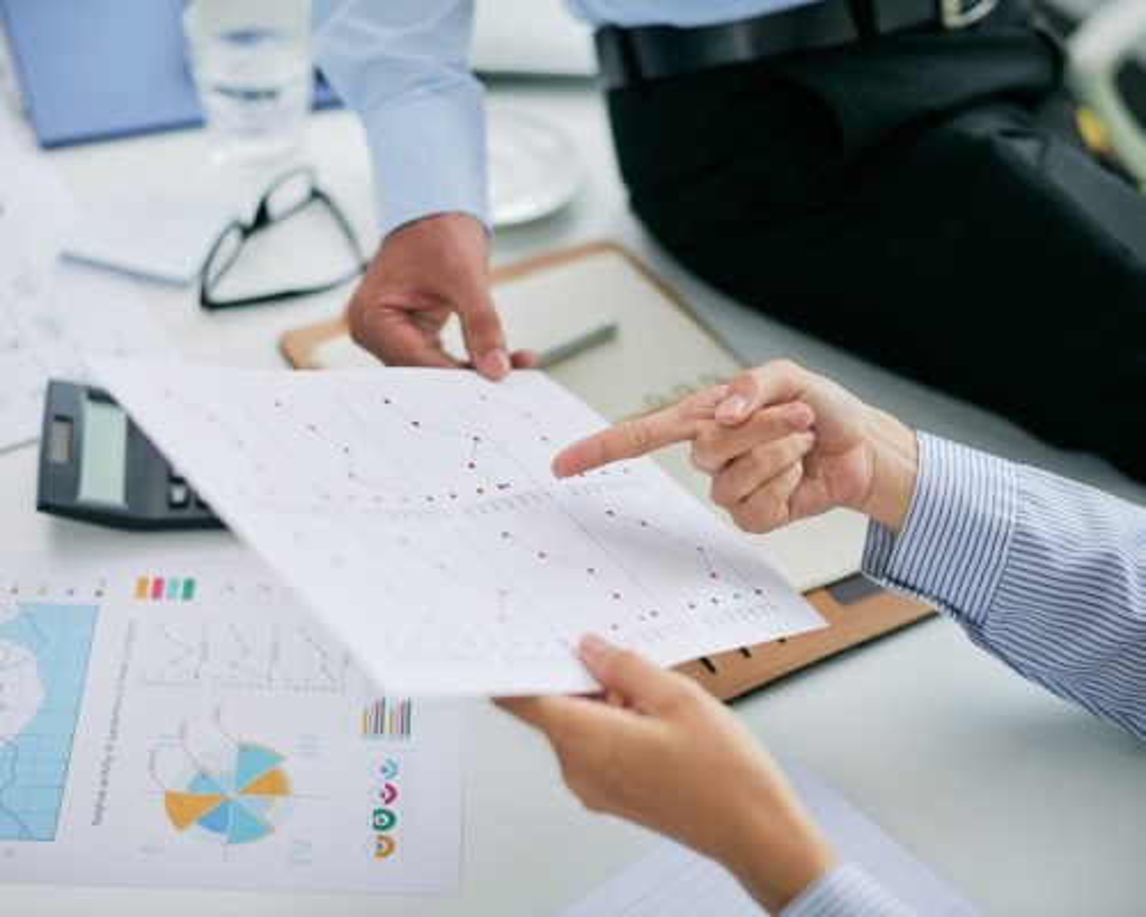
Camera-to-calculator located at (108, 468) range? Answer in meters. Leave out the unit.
1.050
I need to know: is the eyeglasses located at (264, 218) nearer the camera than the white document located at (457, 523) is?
No.
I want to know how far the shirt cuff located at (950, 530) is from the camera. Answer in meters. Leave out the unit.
0.990
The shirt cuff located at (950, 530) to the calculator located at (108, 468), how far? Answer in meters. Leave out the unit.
0.436
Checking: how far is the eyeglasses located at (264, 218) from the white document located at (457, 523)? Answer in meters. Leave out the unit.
0.439
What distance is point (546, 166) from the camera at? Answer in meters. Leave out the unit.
1.372
